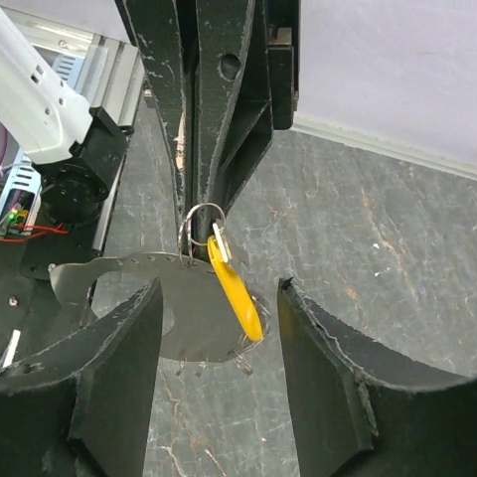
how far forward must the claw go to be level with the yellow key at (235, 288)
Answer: 0.014m.
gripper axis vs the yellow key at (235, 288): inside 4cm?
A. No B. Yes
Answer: B.
